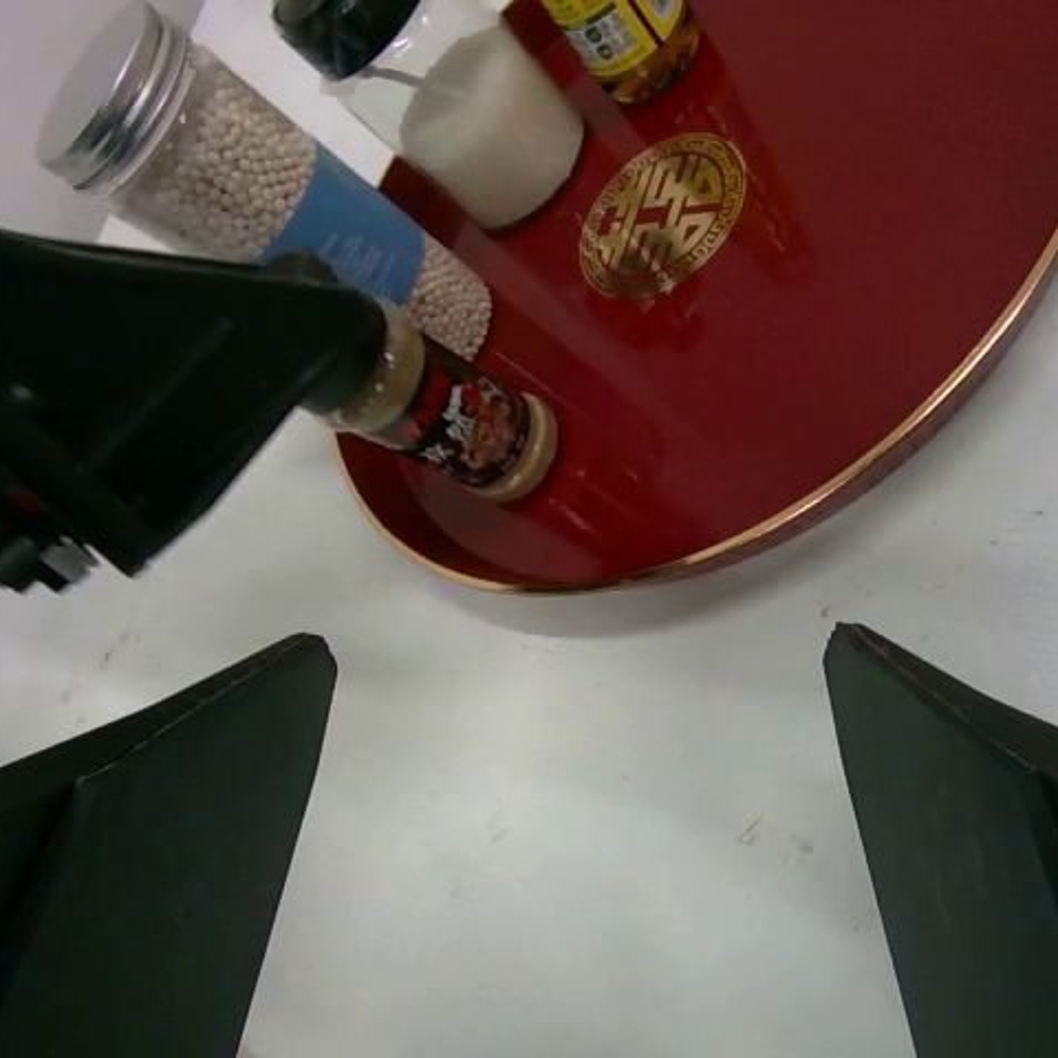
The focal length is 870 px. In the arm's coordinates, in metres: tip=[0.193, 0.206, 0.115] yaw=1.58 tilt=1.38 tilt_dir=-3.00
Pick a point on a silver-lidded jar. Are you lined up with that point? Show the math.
Silver-lidded jar: pixel (153, 126)
Spot straight below the gripper: (808, 754)
Error right in the picture ≈ -0.113 m
Error up in the picture ≈ 0.166 m
Picture right, in the arm's axes = (cos(yaw), sin(yaw)) = (cos(1.58), sin(1.58)) = (-0.009, 1.000)
Picture up, in the arm's axes = (-sin(yaw), cos(yaw)) = (-1.000, -0.009)
Move = error right × picture right + error up × picture up = -0.113 × (-0.009, 1.000) + 0.166 × (-1.000, -0.009) = (-0.165, -0.114) m
Goal = tip + move = (0.193, 0.206) + (-0.165, -0.114) = (0.028, 0.092) m
Length of the move = √((-0.165)² + (-0.114)²) = 0.201 m
Lined up (within 0.02 m)? 0.201 ≥ 0.02, so no
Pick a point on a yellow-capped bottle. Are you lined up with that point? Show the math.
Yellow-capped bottle: pixel (638, 45)
Spot straight below the gripper: (808, 754)
Error right in the picture ≈ -0.018 m
Error up in the picture ≈ 0.257 m
Picture right, in the arm's axes = (cos(yaw), sin(yaw)) = (cos(1.58), sin(1.58)) = (-0.009, 1.000)
Picture up, in the arm's axes = (-sin(yaw), cos(yaw)) = (-1.000, -0.009)
Move = error right × picture right + error up × picture up = -0.018 × (-0.009, 1.000) + 0.257 × (-1.000, -0.009) = (-0.257, -0.020) m
Goal = tip + move = (0.193, 0.206) + (-0.257, -0.020) = (-0.064, 0.186) m
Length of the move = √((-0.257)² + (-0.020)²) = 0.258 m
Lined up (within 0.02 m)? 0.258 ≥ 0.02, so no
